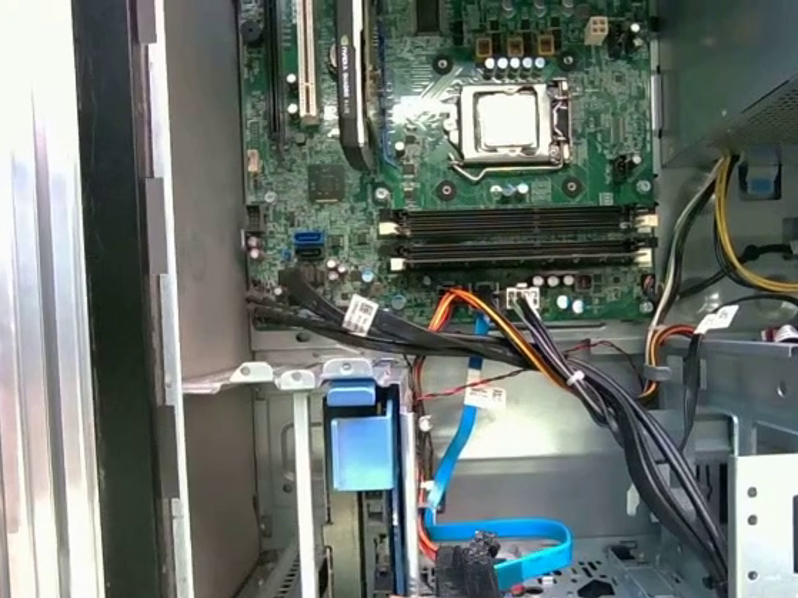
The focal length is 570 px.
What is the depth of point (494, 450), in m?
0.362
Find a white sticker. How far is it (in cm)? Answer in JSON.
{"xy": [361, 313], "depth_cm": 26.8}
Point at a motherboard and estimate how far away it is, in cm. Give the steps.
Position in the image: (440, 143)
Endpoints: (244, 161), (651, 161)
Span in pixels = 651 − 244 = 407 px
Actual span ≈ 24.2 cm
Depth = focal length × actual span / span in pixels = 570 × 24.2 / 407 = 33.9 cm
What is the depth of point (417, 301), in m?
0.338
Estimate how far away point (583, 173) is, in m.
0.337
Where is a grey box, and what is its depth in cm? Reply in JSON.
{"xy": [780, 79], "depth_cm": 22.8}
